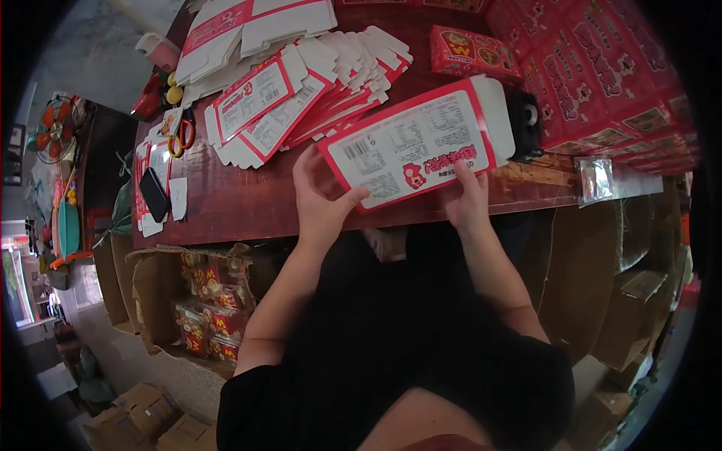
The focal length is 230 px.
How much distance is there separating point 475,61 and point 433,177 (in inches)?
12.64

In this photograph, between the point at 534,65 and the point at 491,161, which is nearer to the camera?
the point at 491,161

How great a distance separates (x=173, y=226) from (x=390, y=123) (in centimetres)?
56.3

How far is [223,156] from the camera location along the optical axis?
1.459 feet

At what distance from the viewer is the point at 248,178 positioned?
44.6cm

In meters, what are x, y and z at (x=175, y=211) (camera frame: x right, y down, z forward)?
(-0.452, -0.023, 0.452)

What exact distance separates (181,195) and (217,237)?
15.9 centimetres

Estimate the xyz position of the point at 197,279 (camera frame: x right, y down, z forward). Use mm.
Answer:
(-577, 216, 684)

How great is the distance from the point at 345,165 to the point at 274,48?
0.399m

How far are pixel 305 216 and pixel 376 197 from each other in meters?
0.101

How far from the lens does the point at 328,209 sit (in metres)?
0.301

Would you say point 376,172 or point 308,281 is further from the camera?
point 308,281

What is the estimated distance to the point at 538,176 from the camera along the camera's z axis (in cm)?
40.1

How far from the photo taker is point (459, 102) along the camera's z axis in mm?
207

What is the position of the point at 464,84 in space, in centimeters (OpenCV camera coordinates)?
(11.5, -14.2, 19.2)

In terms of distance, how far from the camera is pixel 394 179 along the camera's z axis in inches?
11.57

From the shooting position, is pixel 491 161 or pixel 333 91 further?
pixel 333 91

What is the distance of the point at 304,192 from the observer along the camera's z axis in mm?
303

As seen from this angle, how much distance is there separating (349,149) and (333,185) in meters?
0.075

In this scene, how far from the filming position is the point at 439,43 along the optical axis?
0.357 metres

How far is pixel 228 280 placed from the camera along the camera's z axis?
659 mm
